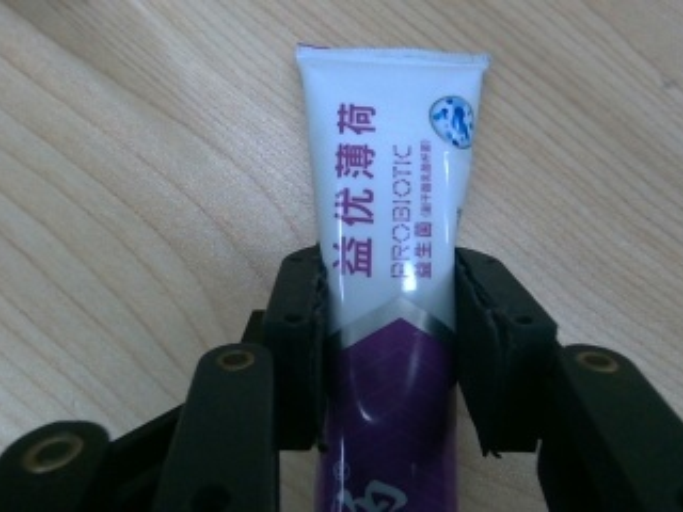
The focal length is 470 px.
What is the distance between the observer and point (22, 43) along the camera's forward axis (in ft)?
0.394

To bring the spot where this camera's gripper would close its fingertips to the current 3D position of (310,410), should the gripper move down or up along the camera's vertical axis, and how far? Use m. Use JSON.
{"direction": "down", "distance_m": 0.018}

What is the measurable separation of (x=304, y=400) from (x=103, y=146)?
0.282 ft

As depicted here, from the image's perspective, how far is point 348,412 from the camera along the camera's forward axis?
0.079 meters

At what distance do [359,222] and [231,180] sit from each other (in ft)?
0.148

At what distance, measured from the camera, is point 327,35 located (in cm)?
11.9

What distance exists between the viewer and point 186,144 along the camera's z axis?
0.384 ft

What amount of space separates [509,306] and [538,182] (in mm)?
55

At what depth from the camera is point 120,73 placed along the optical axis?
4.69 inches

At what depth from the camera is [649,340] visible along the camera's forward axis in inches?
4.38

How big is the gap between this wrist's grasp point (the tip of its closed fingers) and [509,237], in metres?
0.033

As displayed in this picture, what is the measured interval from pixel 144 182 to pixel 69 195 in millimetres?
19

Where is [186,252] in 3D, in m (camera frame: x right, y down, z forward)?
(-0.038, -0.001, 0.114)

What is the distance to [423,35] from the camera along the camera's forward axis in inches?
4.69

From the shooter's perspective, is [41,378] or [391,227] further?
[41,378]

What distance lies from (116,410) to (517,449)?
0.090 m

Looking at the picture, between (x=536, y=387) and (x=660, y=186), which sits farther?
(x=660, y=186)

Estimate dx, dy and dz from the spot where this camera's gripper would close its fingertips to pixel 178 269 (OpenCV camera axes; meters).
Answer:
(-0.050, -0.003, 0.001)

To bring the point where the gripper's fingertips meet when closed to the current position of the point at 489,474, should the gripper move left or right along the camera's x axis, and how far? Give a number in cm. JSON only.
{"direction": "right", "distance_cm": 2.5}

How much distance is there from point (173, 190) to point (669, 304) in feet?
0.411

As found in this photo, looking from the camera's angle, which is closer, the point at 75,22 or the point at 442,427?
the point at 442,427

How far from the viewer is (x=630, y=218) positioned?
11.4cm

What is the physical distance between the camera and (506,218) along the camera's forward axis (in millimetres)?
114

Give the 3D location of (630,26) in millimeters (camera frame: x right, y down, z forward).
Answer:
(75, -60, 119)

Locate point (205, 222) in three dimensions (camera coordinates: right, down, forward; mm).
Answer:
(-33, -8, 115)
